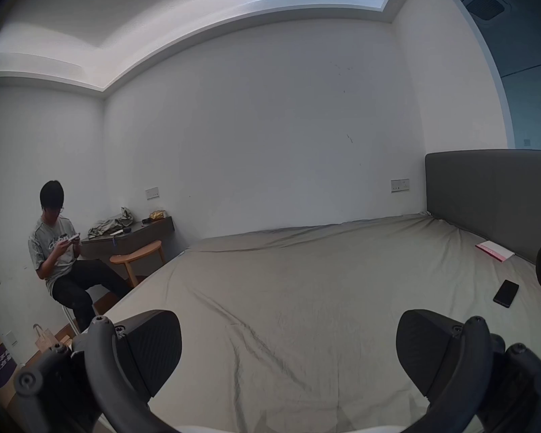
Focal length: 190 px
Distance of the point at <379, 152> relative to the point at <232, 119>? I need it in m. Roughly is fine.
I get 1.2 m.

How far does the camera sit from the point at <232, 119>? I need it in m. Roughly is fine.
About 1.4 m from the camera.

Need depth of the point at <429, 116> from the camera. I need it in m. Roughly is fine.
About 1.0 m.

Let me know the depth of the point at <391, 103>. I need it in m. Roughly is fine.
Roughly 1.1 m.

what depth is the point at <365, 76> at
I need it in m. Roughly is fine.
1.1 m.

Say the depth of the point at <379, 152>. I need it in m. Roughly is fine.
It's 1.3 m away.

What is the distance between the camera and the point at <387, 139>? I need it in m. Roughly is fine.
About 1.2 m.

